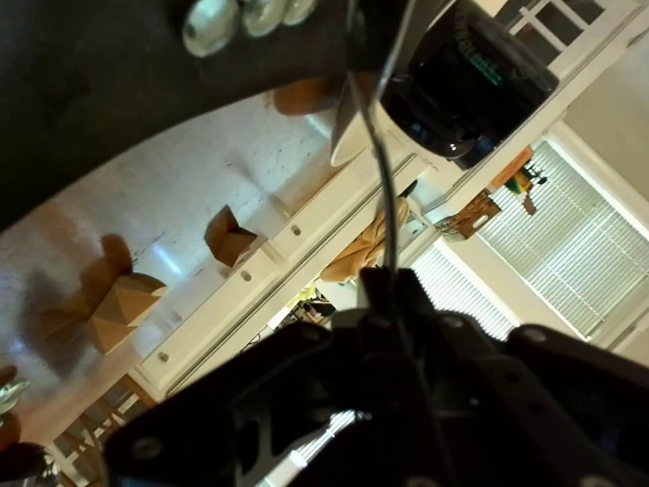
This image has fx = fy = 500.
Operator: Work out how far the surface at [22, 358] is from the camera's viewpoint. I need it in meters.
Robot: 0.279m.
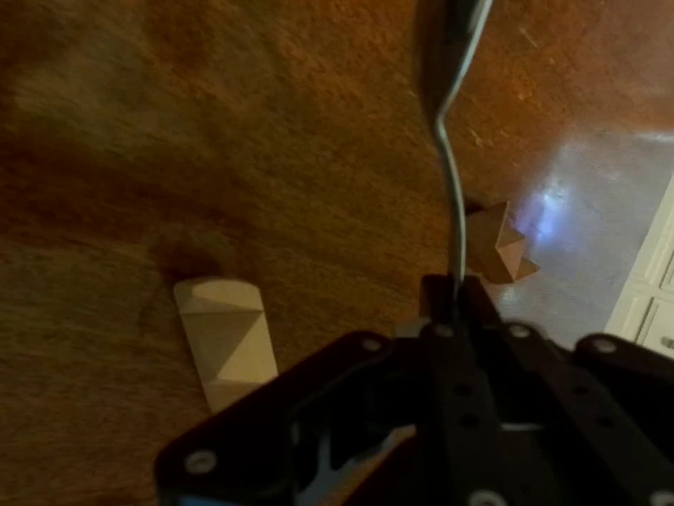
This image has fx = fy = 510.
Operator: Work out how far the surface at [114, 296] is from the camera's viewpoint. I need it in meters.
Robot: 0.180m.
